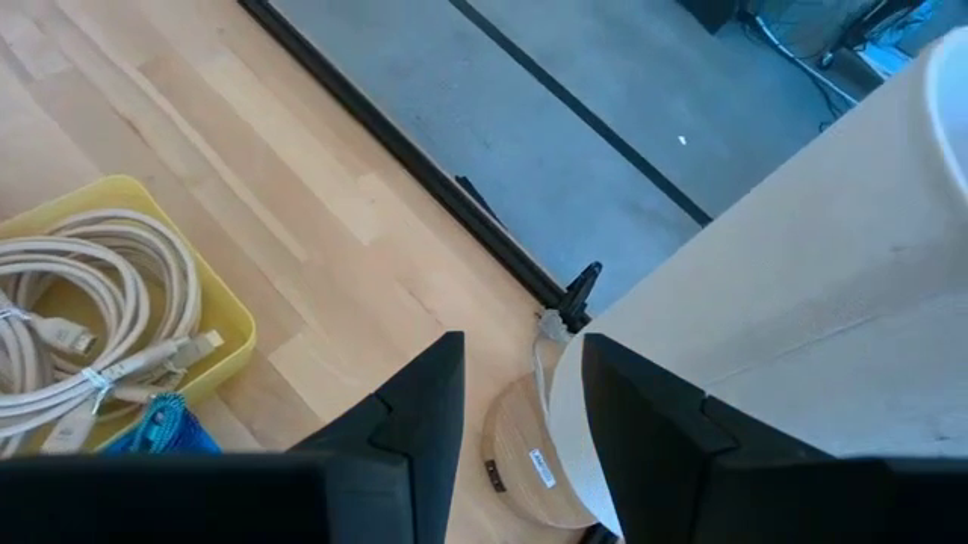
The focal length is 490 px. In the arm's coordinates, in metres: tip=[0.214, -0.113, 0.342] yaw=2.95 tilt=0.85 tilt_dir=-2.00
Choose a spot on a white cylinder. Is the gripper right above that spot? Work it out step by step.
White cylinder: at (802, 310)
Going straight down, the gripper lands at: (386, 471)
Offset right in the image ≈ 0.083 m
Offset up in the image ≈ 0.018 m
Image right, in the arm's axes = (cos(yaw), sin(yaw)) = (cos(2.95), sin(2.95)) = (-0.982, 0.190)
Image up, in the arm's axes = (-sin(yaw), cos(yaw)) = (-0.190, -0.982)
Move = offset right * image right + offset up * image up = 0.083 * (-0.982, 0.190) + 0.018 * (-0.190, -0.982) = (-0.085, -0.002) m
Target = tip + move = (0.214, -0.113) + (-0.085, -0.002) = (0.129, -0.115) m
Length of the move = sqrt((-0.085)^2 + (-0.002)^2) = 0.085 m
Lined up (within 0.02 m)? 0.085 >= 0.02, so no
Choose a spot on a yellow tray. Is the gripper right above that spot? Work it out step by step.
Yellow tray: at (115, 191)
Going straight down, the gripper lands at: (386, 471)
Offset right in the image ≈ -0.245 m
Offset up in the image ≈ 0.205 m
Image right, in the arm's axes = (cos(yaw), sin(yaw)) = (cos(2.95), sin(2.95)) = (-0.982, 0.190)
Image up, in the arm's axes = (-sin(yaw), cos(yaw)) = (-0.190, -0.982)
Move = offset right * image right + offset up * image up = -0.245 * (-0.982, 0.190) + 0.205 * (-0.190, -0.982) = (0.202, -0.248) m
Target = tip + move = (0.214, -0.113) + (0.202, -0.248) = (0.416, -0.361) m
Length of the move = sqrt(0.202^2 + (-0.248)^2) = 0.320 m
Lined up (within 0.02 m)? 0.320 >= 0.02, so no
